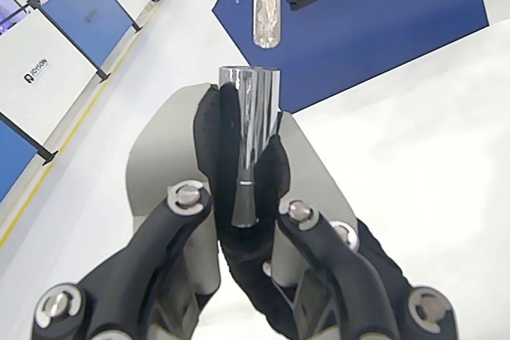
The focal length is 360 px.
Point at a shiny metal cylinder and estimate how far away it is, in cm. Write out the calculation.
Position in the image: (256, 84)
Opposite edges: (249, 67), (249, 226)
Apparent span = 226 − 67 = 159 px
Actual span ≈ 4.8 cm
Distance from the camera = focal length × actual span ÷ apparent span = 360 × 4.8 ÷ 159 = 10.9 cm
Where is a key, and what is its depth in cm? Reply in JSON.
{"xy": [266, 18], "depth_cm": 9.9}
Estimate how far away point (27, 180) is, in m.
3.10
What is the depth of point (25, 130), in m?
3.29
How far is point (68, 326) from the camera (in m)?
0.07
